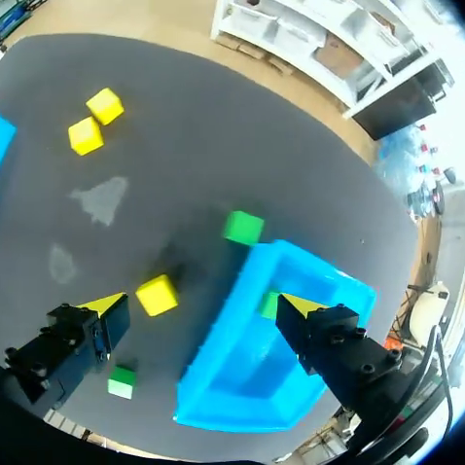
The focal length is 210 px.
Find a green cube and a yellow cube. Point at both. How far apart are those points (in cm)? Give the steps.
Green cube: pixel (244, 227), depth ~ 20.3 cm
Yellow cube: pixel (105, 105), depth ~ 19.0 cm
Difference across the image ~ 21.3 cm
Depth difference = 20.3 - 19.0 = 1.3 cm
Straight-line distance = sqrt(difference across the image**2 + depth difference**2) = sqrt(21.3**2 + 1.3**2) = 21.3 cm
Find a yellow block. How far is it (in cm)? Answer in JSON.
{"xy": [86, 138], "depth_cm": 18.7}
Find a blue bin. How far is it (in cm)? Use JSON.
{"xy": [246, 384], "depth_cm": 22.1}
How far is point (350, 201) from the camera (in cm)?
25.4
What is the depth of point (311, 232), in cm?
24.4
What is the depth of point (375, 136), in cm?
110.9
